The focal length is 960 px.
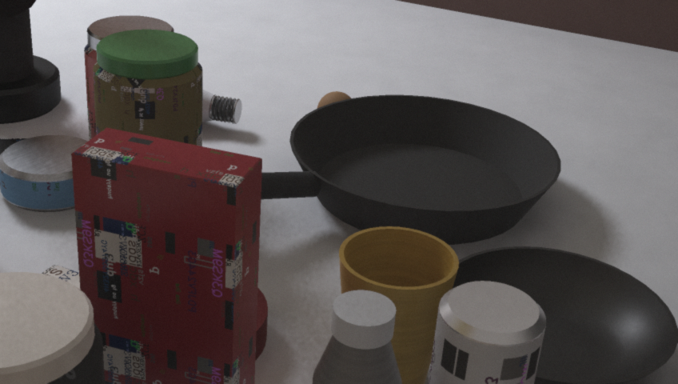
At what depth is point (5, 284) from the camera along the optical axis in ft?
1.559

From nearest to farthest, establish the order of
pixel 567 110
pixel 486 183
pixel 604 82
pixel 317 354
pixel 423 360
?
pixel 423 360, pixel 317 354, pixel 486 183, pixel 567 110, pixel 604 82

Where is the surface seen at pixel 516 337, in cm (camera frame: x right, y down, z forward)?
(8.4, 6.9, 45.6)

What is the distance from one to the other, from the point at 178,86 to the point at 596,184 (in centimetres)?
41.2

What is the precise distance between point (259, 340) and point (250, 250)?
0.130m

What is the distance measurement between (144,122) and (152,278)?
24.7 cm

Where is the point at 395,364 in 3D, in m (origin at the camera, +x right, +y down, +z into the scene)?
(0.027, 0.083, 0.466)

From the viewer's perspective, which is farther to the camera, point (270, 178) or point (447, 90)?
point (447, 90)

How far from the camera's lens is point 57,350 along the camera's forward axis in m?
0.432

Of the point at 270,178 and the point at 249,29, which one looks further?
the point at 249,29

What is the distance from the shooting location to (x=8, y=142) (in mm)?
905

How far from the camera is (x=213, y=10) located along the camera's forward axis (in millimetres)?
1311

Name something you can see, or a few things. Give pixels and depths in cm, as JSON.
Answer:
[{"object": "pan", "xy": [418, 166], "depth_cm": 91.3}, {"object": "can", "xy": [39, 173], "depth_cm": 78.0}, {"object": "bowl", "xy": [583, 314], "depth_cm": 70.3}, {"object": "cup", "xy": [407, 269], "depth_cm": 62.7}]

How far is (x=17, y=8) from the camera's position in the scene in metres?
0.905

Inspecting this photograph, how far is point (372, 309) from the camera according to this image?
455mm

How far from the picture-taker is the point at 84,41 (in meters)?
1.168

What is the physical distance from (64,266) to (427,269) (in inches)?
11.17

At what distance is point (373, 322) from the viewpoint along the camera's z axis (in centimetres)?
44.5
